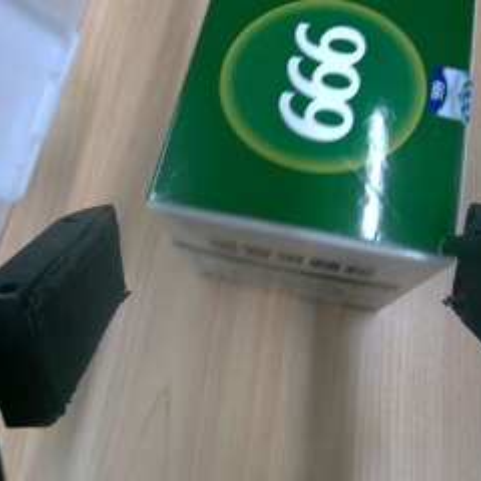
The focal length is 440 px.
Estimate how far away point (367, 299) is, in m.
0.15
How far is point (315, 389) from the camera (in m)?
0.16
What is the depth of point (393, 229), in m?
0.10
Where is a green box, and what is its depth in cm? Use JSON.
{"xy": [305, 185], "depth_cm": 10.7}
